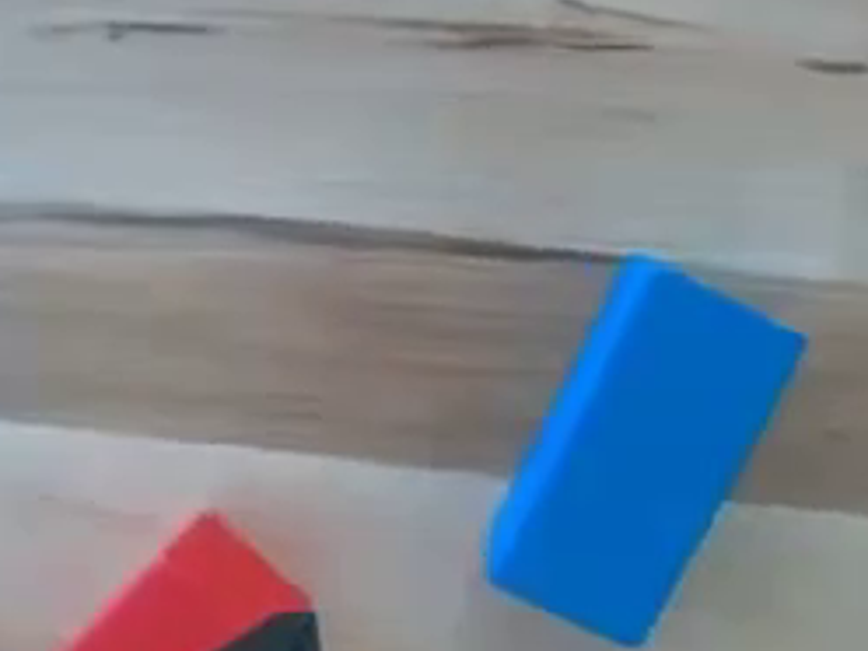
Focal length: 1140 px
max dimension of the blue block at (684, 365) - 6.0 cm
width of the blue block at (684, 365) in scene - 3.2 cm
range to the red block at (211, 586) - 21.6 cm
